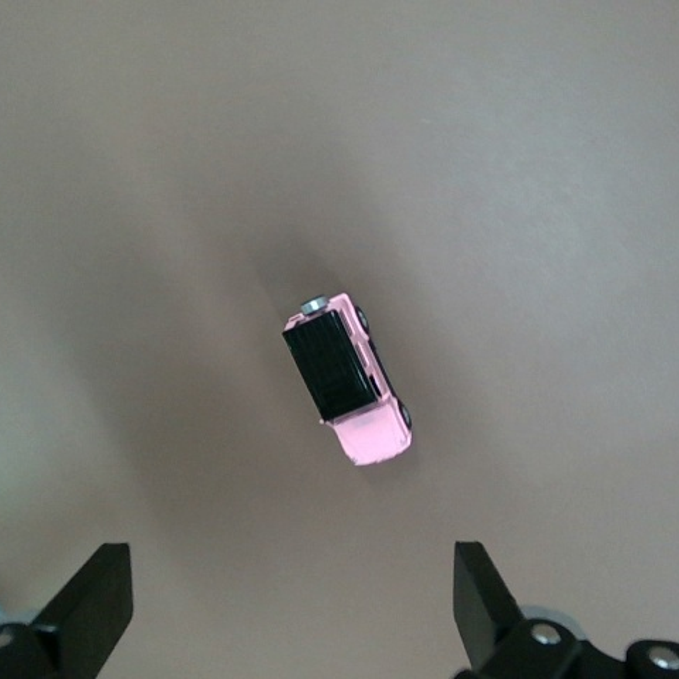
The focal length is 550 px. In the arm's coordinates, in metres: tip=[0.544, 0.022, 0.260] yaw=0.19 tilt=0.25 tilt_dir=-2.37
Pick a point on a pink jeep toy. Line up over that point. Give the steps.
Pink jeep toy: at (328, 340)
Going straight down, the gripper lands at: (388, 349)
Offset right in the picture ≈ -0.033 m
Offset up in the picture ≈ 0.019 m
Picture right, in the arm's axes = (cos(yaw), sin(yaw)) = (cos(0.19), sin(0.19)) = (0.982, 0.189)
Picture up, in the arm's axes = (-sin(yaw), cos(yaw)) = (-0.189, 0.982)
Move = offset right · picture right + offset up · picture up = -0.033 · (0.982, 0.189) + 0.019 · (-0.189, 0.982) = (-0.036, 0.012) m
Goal = tip + move = (0.544, 0.022) + (-0.036, 0.012) = (0.508, 0.034) m
Length of the move = √((-0.036)² + 0.012²) = 0.038 m
Lined up to begin with (within 0.02 m)? 0.038 ≥ 0.02, so no
